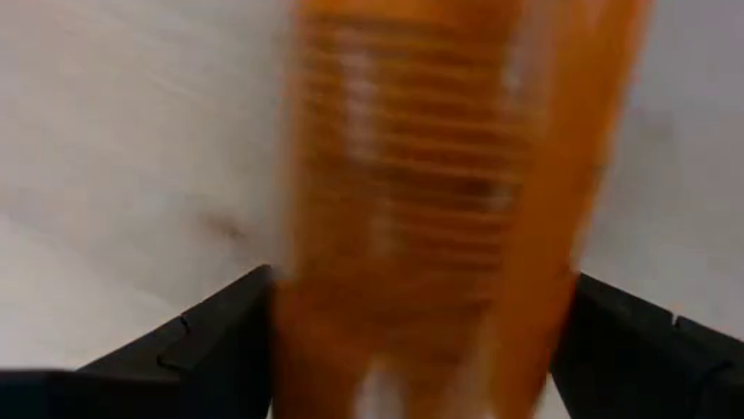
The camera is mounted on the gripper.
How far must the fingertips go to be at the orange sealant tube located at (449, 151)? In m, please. 0.038 meters
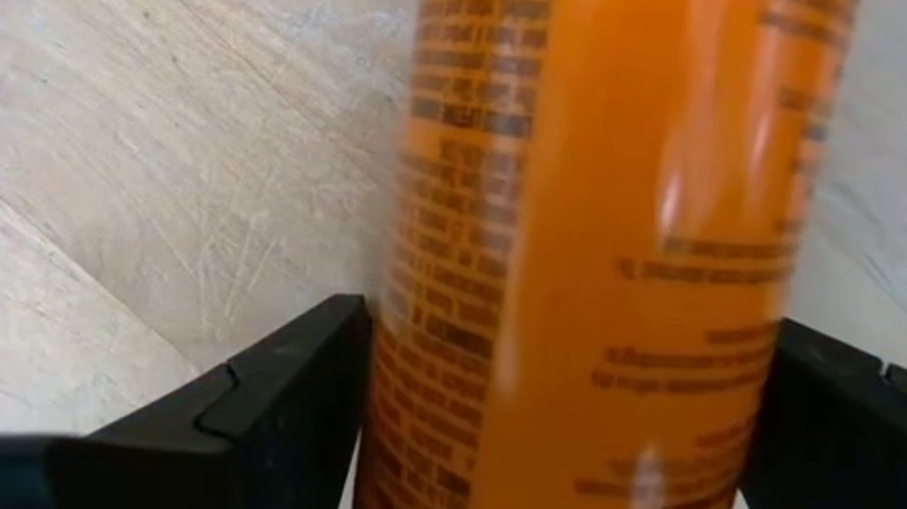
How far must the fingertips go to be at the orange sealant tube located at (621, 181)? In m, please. 0.052 meters
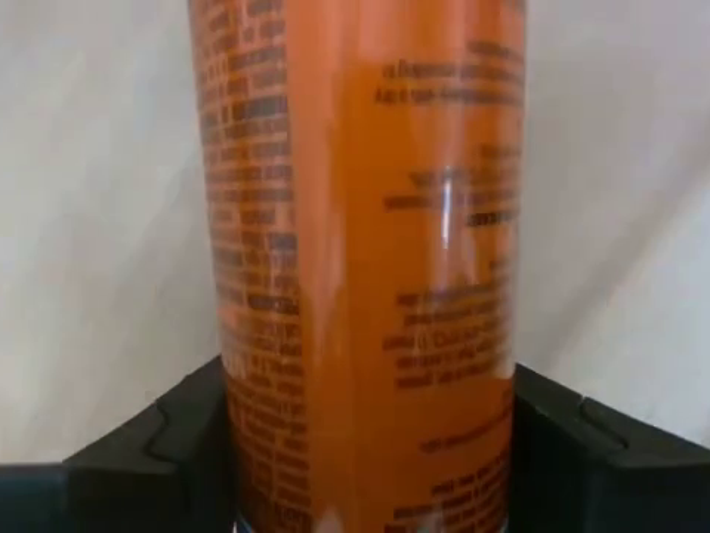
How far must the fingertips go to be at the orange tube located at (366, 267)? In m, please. 0.054 meters
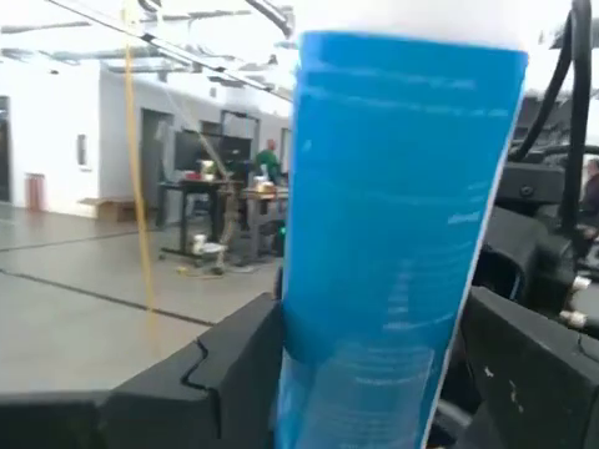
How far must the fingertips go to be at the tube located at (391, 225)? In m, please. 0.040 meters
